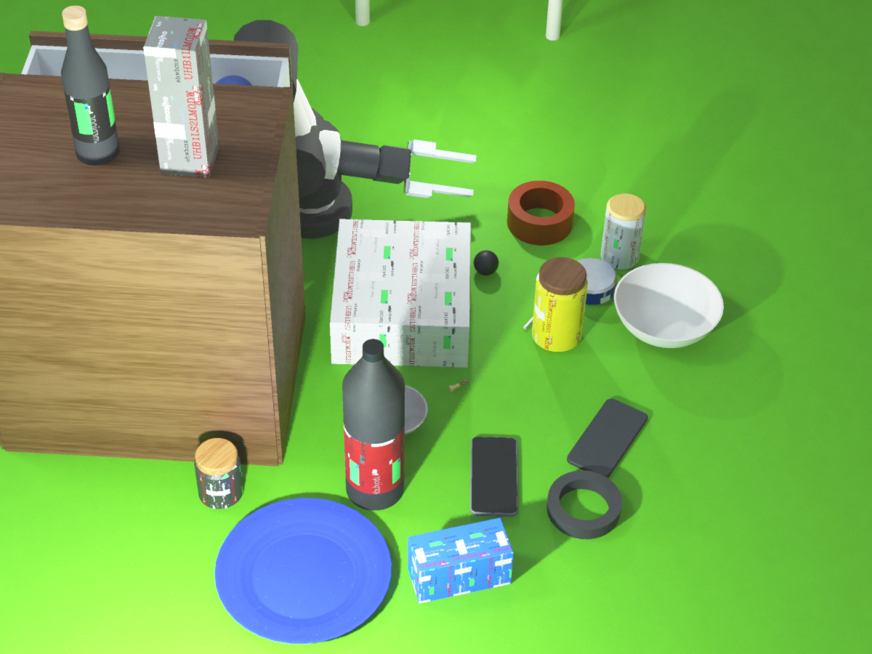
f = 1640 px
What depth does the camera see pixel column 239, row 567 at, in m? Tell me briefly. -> 2.35 meters from the camera.
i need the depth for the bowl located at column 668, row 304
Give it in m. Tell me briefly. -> Maybe 2.73 meters.
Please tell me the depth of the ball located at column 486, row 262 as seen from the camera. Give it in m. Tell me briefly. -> Around 2.75 meters.
